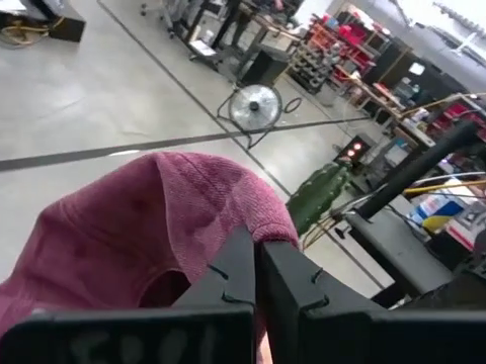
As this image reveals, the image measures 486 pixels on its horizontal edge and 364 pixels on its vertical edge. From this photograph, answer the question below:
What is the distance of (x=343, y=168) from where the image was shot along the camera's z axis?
557mm

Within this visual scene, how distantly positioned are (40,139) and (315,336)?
2.143m

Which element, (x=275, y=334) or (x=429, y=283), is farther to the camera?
(x=429, y=283)

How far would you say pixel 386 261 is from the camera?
912 mm

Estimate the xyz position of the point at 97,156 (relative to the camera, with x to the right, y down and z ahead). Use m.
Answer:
(-0.916, -0.162, 2.021)

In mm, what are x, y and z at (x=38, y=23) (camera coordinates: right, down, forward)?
(-1590, -1234, 2470)

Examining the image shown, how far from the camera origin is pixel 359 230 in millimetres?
951

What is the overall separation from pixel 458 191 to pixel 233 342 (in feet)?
4.237

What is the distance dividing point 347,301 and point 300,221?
1.816ft

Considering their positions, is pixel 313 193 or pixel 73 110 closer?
pixel 313 193

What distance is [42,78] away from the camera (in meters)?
2.259

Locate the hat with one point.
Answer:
(135, 232)

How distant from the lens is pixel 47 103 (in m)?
2.090

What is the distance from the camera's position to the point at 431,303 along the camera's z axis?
59.0 centimetres

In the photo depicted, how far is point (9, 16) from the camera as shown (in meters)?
2.303

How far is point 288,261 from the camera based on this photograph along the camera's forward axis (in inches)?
3.14

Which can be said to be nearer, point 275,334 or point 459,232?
point 275,334
